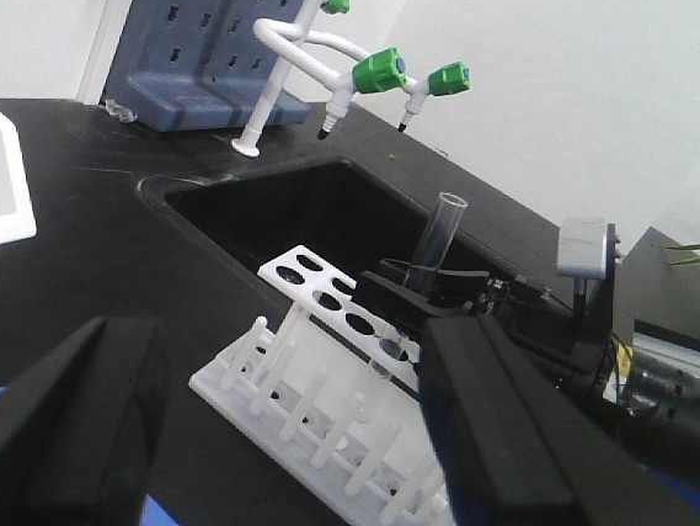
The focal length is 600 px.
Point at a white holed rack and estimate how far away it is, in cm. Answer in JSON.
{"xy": [308, 389], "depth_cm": 42.5}
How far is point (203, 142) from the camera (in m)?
0.854
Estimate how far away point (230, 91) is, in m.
0.947
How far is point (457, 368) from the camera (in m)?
0.096
